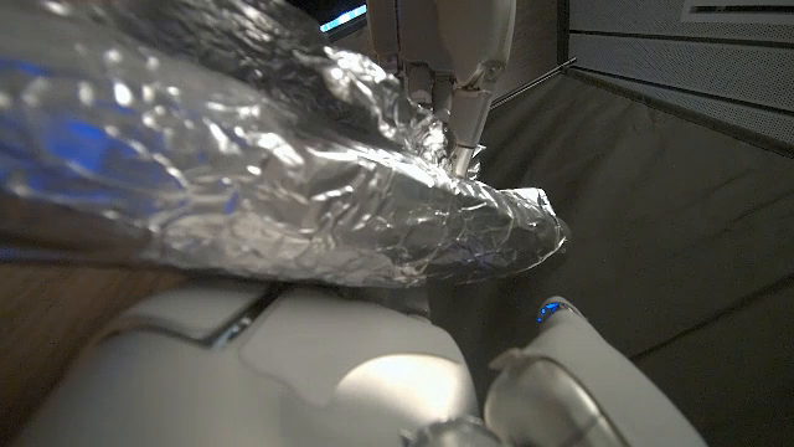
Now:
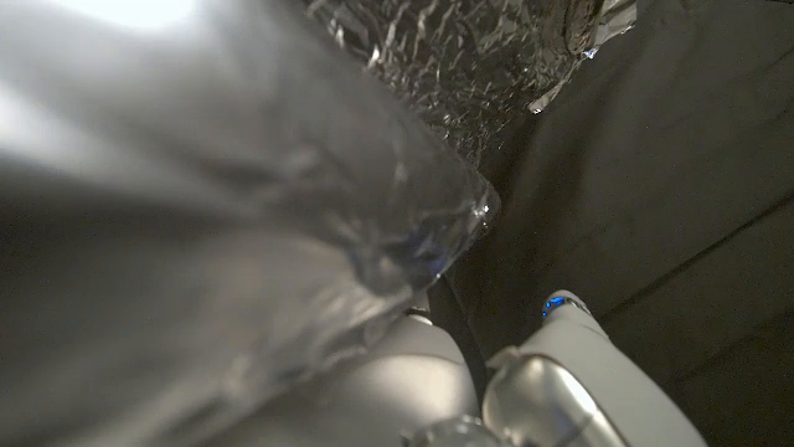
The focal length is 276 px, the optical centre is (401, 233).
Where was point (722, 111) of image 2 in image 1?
[675, 218]
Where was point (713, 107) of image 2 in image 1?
[668, 213]
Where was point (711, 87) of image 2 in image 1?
[668, 194]
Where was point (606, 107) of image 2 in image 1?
[578, 190]
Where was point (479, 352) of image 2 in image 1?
hidden
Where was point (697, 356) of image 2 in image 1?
out of view
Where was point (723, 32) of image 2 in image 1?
[681, 150]
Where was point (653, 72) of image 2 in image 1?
[621, 169]
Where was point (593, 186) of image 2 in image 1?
[559, 261]
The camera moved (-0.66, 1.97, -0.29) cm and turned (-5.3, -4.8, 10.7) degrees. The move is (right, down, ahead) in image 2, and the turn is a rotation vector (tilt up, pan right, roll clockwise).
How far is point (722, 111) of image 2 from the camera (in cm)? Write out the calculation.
Same point in image 1: (675, 218)
Lens distortion: small, but non-square pixels can throw off triangulation
Depth ≈ 43.5 cm
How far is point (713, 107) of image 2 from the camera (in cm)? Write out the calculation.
Same point in image 1: (668, 213)
Lens distortion: small, but non-square pixels can throw off triangulation
Depth ≈ 44.5 cm
